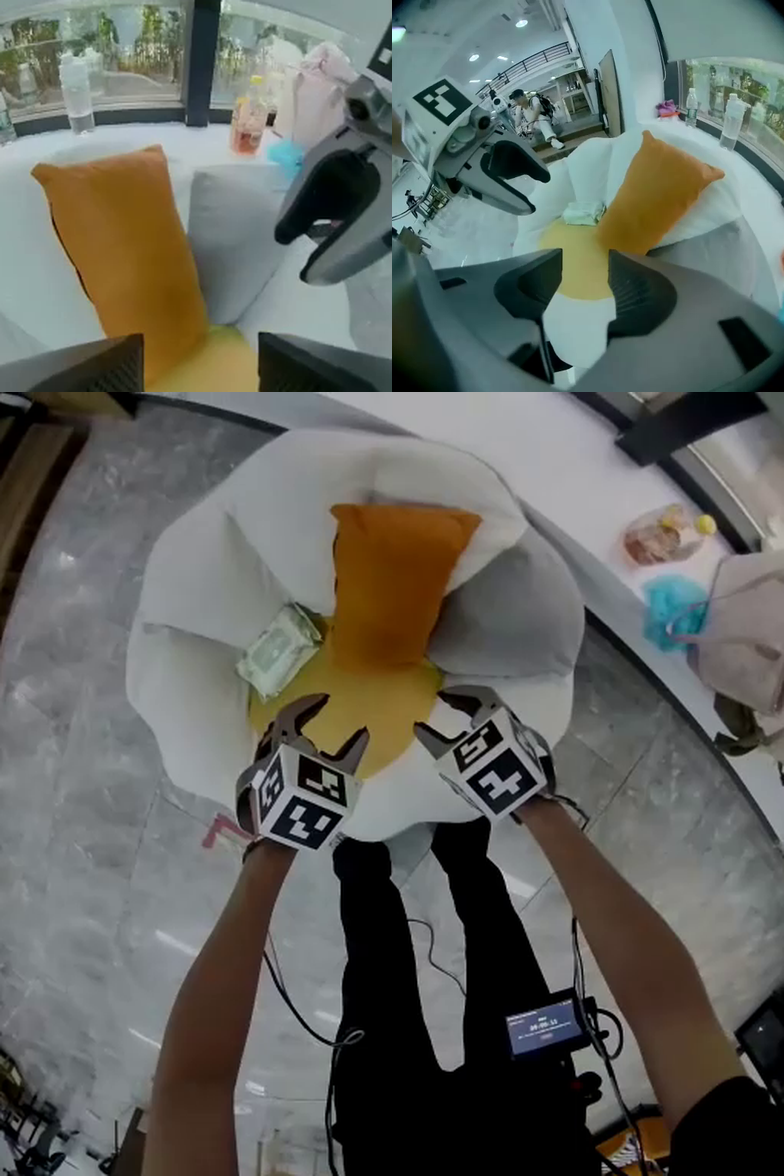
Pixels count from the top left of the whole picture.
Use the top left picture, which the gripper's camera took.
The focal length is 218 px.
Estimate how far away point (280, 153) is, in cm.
61.1
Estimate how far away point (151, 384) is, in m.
0.334
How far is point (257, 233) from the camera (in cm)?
46.0
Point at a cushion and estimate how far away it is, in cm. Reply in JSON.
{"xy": [119, 251], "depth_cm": 29.2}
